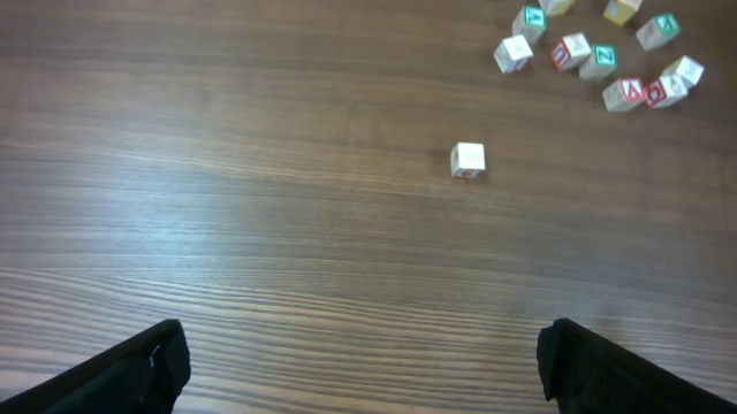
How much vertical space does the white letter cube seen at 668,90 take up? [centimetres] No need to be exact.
3 centimeters
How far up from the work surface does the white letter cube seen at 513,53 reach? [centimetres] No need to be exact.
3 centimeters
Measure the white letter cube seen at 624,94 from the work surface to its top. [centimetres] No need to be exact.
3 centimeters
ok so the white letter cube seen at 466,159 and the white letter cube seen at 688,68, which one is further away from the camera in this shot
the white letter cube seen at 688,68
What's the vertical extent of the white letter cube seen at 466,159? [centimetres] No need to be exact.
3 centimeters
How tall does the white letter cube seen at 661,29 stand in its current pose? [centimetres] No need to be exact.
3 centimeters
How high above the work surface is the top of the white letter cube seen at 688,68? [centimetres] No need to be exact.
3 centimeters
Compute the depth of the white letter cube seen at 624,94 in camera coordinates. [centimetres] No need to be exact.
45 centimeters
